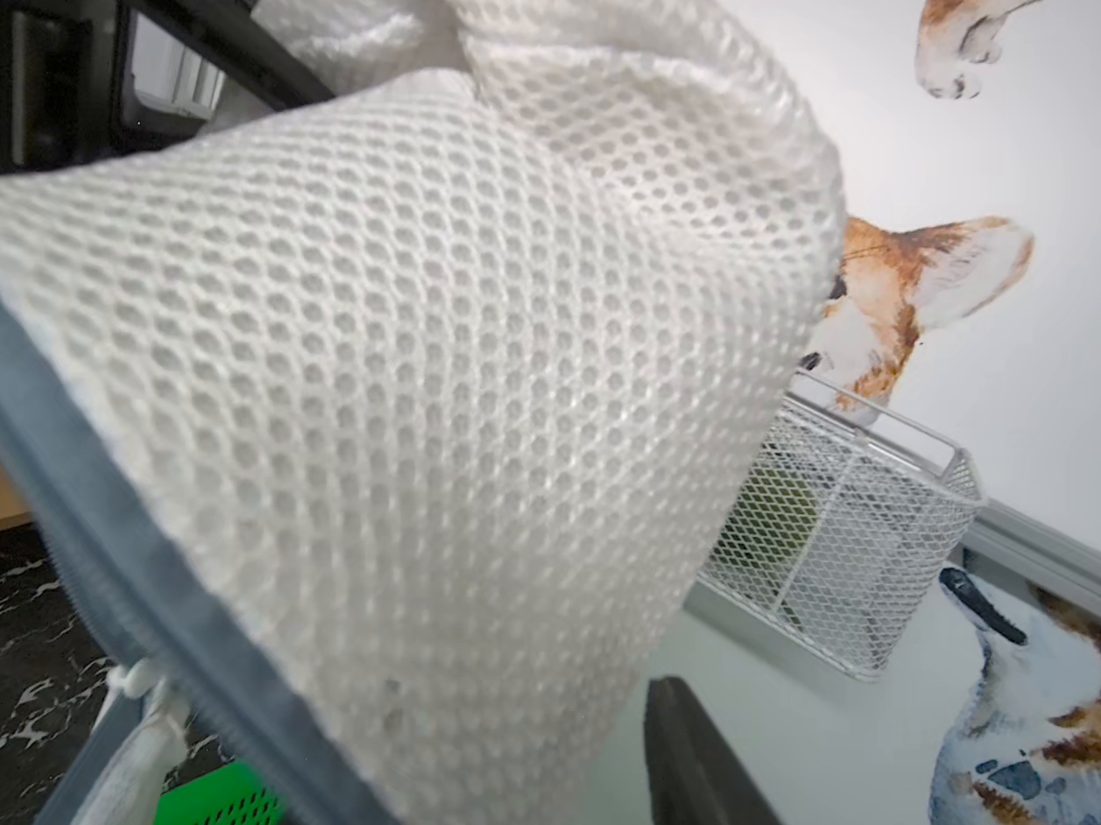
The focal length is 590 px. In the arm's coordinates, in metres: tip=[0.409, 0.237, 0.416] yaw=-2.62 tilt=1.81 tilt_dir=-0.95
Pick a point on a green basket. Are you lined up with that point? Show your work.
Green basket: pixel (215, 818)
Spot straight below the gripper: (535, 707)
Error right in the picture ≈ -0.086 m
Error up in the picture ≈ 0.227 m, ignoring height (the point only appears below the landing spot because of the viewpoint)
Picture right, in the arm's axes = (cos(yaw), sin(yaw)) = (cos(-2.62), sin(-2.62)) = (-0.867, -0.498)
Picture up, in the arm's axes = (-sin(yaw), cos(yaw)) = (0.498, -0.867)
Move = error right * picture right + error up * picture up = -0.086 * (-0.867, -0.498) + 0.227 * (0.498, -0.867) = (0.188, -0.154) m
Target = tip + move = (0.409, 0.237) + (0.188, -0.154) = (0.597, 0.083) m
Distance to move = sqrt(0.188^2 + (-0.154)^2) = 0.243 m
Lined up (within 0.02 m)? 0.243 >= 0.02, so no
